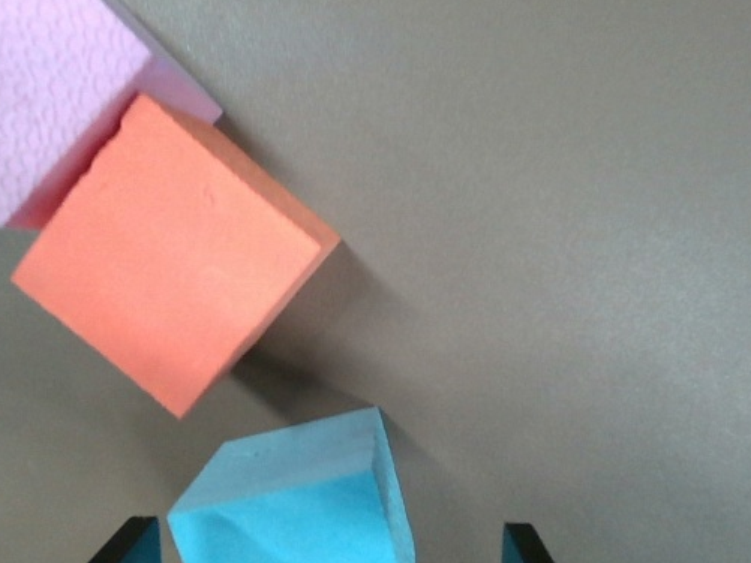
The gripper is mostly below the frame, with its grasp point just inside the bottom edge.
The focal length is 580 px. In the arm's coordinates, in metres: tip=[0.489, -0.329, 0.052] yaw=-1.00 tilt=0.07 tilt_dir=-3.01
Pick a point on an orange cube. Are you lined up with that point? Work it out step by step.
Orange cube: at (174, 250)
Spot straight below the gripper: (332, 551)
Offset right in the image ~ -0.039 m
Offset up in the image ~ 0.086 m
Image right, in the arm's axes = (cos(yaw), sin(yaw)) = (cos(-1.00), sin(-1.00)) = (0.540, -0.841)
Image up, in the arm's axes = (-sin(yaw), cos(yaw)) = (0.841, 0.540)
Move = offset right * image right + offset up * image up = -0.039 * (0.540, -0.841) + 0.086 * (0.841, 0.540) = (0.051, 0.079) m
Goal = tip + move = (0.489, -0.329) + (0.051, 0.079) = (0.540, -0.250) m
Distance to move = sqrt(0.051**2 + 0.079**2) = 0.094 m
Lined up (within 0.02 m)? 0.094 >= 0.02, so no
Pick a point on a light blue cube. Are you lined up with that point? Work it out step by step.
Light blue cube: at (297, 559)
Spot straight below the gripper: (332, 551)
Offset right in the image ~ -0.010 m
Offset up in the image ~ -0.003 m
Image right, in the arm's axes = (cos(yaw), sin(yaw)) = (cos(-1.00), sin(-1.00)) = (0.540, -0.841)
Image up, in the arm's axes = (-sin(yaw), cos(yaw)) = (0.841, 0.540)
Move = offset right * image right + offset up * image up = -0.010 * (0.540, -0.841) + (-0.003) * (0.841, 0.540) = (-0.008, 0.007) m
Goal = tip + move = (0.489, -0.329) + (-0.008, 0.007) = (0.481, -0.322) m
Distance to move = sqrt((-0.008)**2 + 0.007**2) = 0.011 m
Lined up (within 0.02 m)? 0.011 < 0.02, so yes
